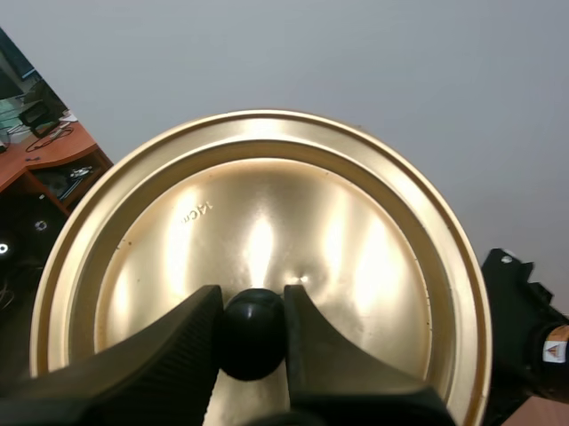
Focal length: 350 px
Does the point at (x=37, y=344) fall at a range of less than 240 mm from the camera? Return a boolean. True
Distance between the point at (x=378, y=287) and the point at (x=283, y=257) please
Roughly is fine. About 40 mm, straight-line.
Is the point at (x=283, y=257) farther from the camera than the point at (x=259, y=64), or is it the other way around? Looks like the point at (x=259, y=64).
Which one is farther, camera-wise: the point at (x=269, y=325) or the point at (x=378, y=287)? The point at (x=378, y=287) is the farther one.
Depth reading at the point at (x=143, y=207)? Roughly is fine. Looks like 146 mm.
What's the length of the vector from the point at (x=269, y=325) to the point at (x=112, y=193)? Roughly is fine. About 83 mm.
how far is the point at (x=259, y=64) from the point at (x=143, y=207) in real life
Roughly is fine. Around 256 mm, point to point.
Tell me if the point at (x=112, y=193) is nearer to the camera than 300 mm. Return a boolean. True
